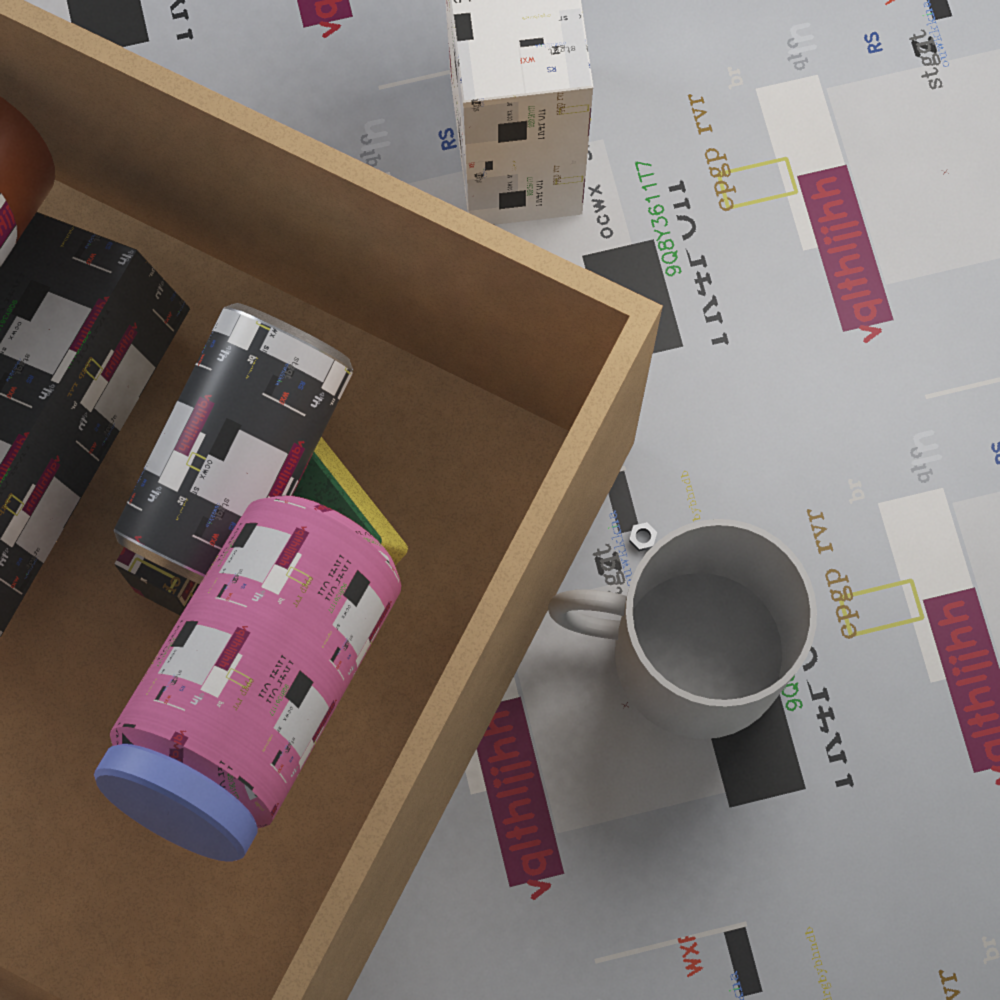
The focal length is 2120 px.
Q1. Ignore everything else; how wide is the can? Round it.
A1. 0.06 m

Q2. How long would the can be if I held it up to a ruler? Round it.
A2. 0.12 m

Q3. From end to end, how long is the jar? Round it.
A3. 0.16 m

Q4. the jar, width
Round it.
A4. 0.08 m

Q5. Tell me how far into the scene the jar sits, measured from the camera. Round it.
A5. 0.87 m

